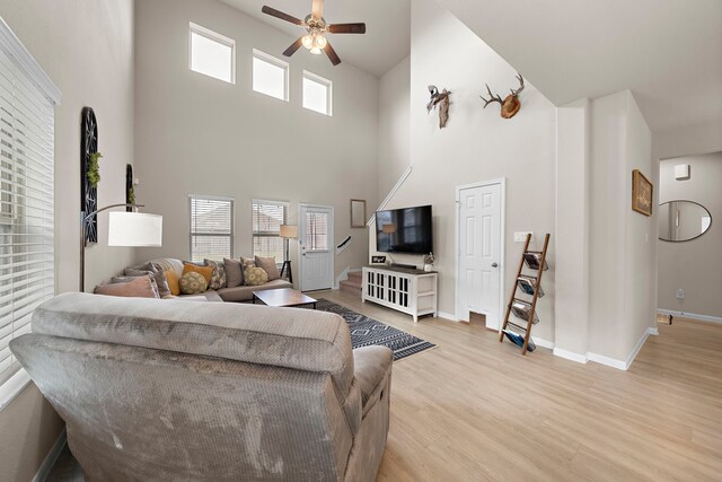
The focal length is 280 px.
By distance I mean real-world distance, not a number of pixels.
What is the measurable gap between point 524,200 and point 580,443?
241 centimetres

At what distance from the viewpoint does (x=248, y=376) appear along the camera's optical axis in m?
0.80

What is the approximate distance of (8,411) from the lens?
115 cm

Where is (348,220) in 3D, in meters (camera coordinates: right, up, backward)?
(-0.33, 0.51, -7.09)

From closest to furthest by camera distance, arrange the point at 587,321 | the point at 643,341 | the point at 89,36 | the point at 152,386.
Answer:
the point at 152,386 < the point at 89,36 < the point at 587,321 < the point at 643,341

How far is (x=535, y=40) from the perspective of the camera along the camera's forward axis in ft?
6.39

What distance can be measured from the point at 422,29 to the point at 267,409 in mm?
5839

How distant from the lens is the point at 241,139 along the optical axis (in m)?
5.59

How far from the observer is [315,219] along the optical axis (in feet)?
21.6

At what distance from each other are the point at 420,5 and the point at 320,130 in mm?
3018

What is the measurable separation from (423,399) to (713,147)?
4.57 metres

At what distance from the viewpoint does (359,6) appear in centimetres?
525

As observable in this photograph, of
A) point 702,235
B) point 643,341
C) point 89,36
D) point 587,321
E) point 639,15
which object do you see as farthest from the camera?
point 702,235

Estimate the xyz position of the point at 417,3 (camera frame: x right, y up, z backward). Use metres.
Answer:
(0.98, 4.09, -4.88)

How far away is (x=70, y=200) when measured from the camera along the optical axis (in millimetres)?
1857

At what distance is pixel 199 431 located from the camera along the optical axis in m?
0.91

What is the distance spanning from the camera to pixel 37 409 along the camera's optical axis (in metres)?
1.37

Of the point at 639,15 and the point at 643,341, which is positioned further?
the point at 643,341

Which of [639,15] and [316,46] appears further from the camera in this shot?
[316,46]

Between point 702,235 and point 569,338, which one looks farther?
point 702,235

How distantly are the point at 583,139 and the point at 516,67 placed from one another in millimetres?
1128

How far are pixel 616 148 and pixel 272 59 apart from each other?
20.2 ft

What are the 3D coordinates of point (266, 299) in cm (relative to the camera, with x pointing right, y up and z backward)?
(-122, -76, -366)
